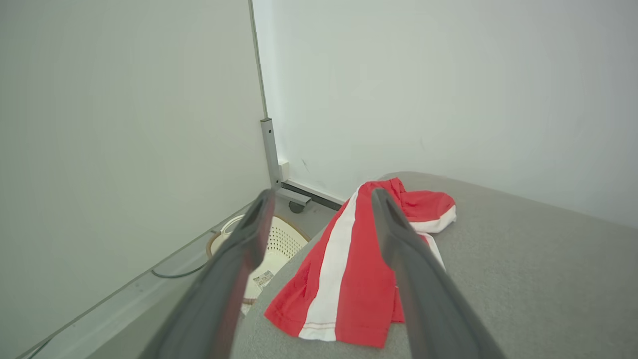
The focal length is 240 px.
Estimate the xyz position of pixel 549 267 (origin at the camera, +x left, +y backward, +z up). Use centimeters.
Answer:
(-30.2, -30.9, -10.2)

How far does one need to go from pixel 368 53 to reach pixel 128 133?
668 mm

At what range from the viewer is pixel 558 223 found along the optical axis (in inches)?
15.20

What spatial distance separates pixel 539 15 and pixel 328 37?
523mm

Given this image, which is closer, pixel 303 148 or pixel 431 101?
pixel 431 101

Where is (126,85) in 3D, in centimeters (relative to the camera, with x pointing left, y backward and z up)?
(44.9, -54.3, 24.3)

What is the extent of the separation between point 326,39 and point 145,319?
981 mm

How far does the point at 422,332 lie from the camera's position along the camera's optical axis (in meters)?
0.061

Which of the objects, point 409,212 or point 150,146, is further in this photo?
point 150,146

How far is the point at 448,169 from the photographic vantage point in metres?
0.688

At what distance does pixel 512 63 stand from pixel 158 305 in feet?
3.622

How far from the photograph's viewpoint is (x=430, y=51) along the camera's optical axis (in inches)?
23.82

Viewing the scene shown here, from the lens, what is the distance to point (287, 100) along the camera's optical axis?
0.948m

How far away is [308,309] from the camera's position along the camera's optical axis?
0.962 feet

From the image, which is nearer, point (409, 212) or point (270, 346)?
point (270, 346)

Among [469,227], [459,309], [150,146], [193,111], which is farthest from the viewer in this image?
[193,111]

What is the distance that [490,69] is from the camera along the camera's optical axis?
0.547 m

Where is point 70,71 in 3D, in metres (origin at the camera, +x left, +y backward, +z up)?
(0.502, -0.457, 0.239)

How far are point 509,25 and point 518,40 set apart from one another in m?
0.037

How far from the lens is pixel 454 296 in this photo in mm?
62

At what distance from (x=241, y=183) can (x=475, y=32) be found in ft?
2.690

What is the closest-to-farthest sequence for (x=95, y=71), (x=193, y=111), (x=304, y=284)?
1. (x=304, y=284)
2. (x=95, y=71)
3. (x=193, y=111)

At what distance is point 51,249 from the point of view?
49.0 cm
